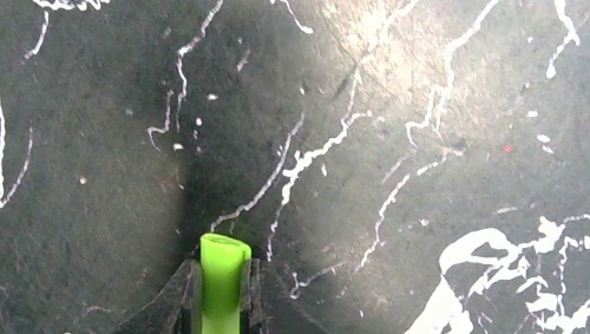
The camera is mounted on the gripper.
Query: how far away is the point at (380, 274) from the camera in this shot
Measure in centimetres. Answer in JSON.
Result: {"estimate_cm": 15.2}
Query: Find the distance between the point at (76, 137) and the camera. Measure in centimetres. Answer in JSON.
Result: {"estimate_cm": 13.9}
Query: How far is the point at (335, 305) from where the picture was taken, in centimetres? Answer in JSON.
Result: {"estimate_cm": 15.4}
Query: How far is the point at (143, 159) located from the point at (436, 216), in centimetres? Answer in JSON.
Result: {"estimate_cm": 8.5}
Query: What's the depth of the point at (436, 216) in this frame, in centimetres? Answer in JSON.
Result: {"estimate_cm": 14.9}
